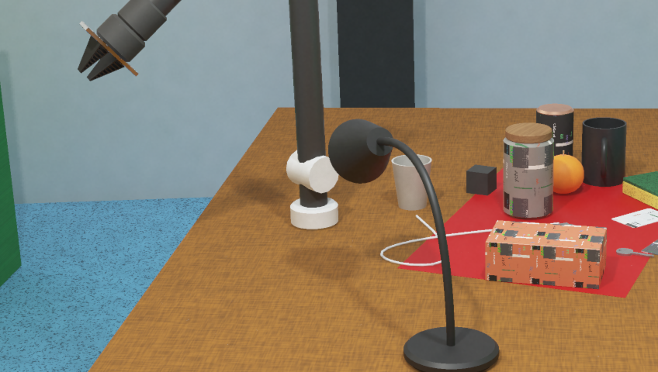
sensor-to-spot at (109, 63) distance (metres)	2.0
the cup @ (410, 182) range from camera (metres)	2.3
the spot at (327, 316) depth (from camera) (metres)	1.9
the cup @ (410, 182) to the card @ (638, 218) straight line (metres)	0.4
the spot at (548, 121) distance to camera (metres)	2.4
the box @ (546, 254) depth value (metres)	2.0
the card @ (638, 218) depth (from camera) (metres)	2.2
